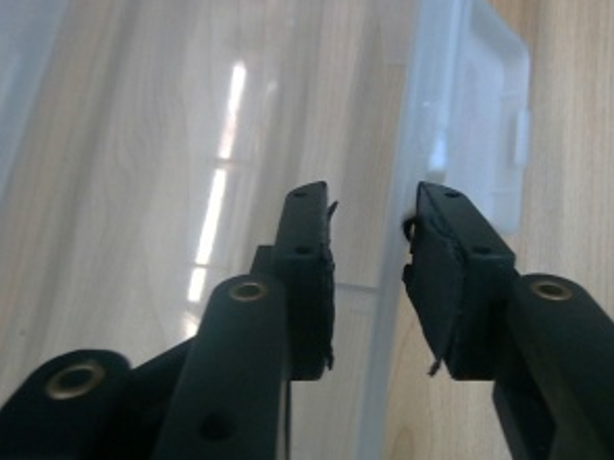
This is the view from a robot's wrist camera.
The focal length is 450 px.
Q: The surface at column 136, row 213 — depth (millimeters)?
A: approx. 230 millimeters
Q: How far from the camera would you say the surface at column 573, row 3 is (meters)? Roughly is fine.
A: approx. 0.21 meters
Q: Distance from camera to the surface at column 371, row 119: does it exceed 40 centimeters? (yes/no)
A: no
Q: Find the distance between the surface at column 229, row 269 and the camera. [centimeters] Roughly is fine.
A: approx. 21 centimeters
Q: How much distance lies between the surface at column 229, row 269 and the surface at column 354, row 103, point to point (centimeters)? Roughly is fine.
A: approx. 10 centimeters
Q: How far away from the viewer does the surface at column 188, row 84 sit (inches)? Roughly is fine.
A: approx. 10 inches
